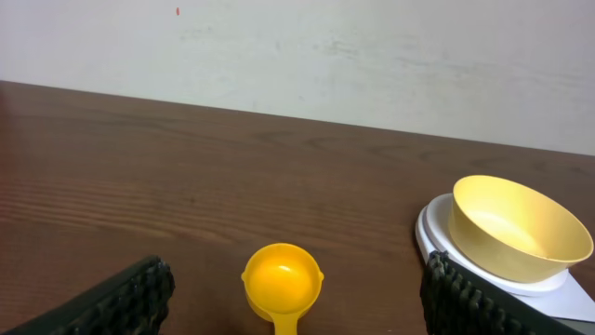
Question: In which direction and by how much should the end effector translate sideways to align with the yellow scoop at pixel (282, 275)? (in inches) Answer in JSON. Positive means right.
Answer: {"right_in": -0.6}

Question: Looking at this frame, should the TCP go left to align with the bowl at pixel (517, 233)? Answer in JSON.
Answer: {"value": false}

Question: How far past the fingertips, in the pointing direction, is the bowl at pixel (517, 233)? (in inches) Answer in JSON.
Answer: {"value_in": 7.5}

